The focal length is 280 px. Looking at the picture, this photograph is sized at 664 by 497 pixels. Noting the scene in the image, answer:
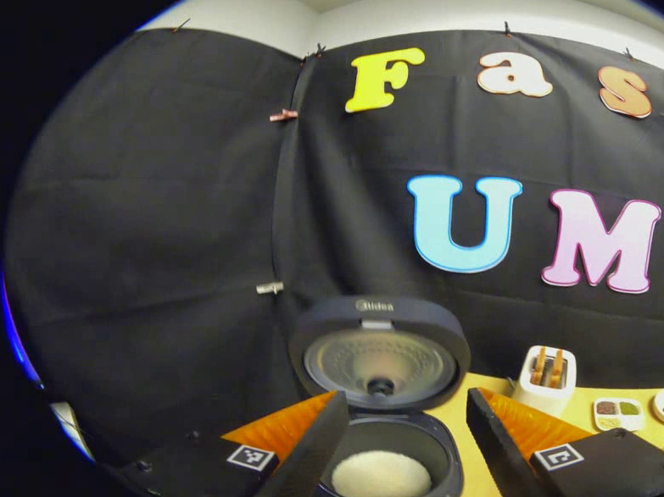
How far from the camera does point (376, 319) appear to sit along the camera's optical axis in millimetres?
269

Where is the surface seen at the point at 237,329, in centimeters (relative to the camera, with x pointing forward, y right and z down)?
(86.9, -34.3, 30.3)

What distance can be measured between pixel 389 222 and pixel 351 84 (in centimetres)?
66.2

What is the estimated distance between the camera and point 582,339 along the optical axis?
473mm

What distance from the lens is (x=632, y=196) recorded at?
370mm

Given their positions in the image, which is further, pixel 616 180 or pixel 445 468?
pixel 616 180

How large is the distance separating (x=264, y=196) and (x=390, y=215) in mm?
465

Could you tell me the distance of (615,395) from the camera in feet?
1.011

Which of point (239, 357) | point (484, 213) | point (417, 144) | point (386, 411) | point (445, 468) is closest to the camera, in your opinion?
point (445, 468)

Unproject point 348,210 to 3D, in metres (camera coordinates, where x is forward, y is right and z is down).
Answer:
(0.883, 0.049, -0.142)

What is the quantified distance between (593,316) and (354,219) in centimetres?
81.2

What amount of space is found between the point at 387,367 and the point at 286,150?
3.118 ft

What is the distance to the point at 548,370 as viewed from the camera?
37.6 cm

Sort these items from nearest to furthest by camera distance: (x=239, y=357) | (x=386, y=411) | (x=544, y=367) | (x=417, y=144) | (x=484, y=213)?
1. (x=386, y=411)
2. (x=544, y=367)
3. (x=484, y=213)
4. (x=417, y=144)
5. (x=239, y=357)

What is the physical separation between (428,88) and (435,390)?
0.973 meters

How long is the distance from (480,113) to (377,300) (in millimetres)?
756

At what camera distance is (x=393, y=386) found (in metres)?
0.336

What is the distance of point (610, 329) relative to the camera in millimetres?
417

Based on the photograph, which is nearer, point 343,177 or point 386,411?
point 386,411

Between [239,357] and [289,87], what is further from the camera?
[289,87]

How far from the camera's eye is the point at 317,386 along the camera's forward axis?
0.355 m

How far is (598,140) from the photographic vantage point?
0.417 m

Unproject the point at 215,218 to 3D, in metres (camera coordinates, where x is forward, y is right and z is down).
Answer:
(0.824, -0.384, -0.112)
